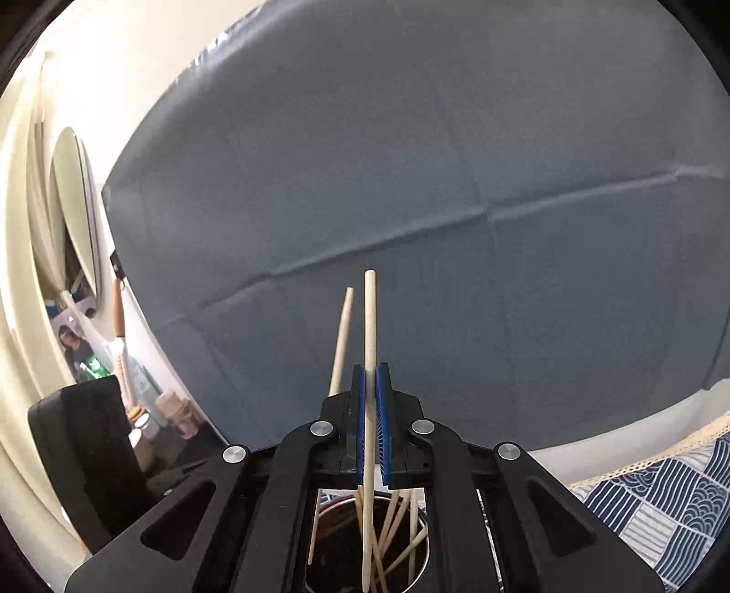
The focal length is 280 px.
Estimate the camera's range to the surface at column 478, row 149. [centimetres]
about 17.4 centimetres
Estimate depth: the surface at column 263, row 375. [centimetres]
about 35.5 centimetres
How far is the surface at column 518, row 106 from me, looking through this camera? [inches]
about 5.8 inches
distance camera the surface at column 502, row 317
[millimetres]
about 223 millimetres
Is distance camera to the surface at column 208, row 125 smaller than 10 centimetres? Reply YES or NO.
NO
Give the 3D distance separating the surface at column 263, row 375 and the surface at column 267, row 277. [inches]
about 5.9 inches
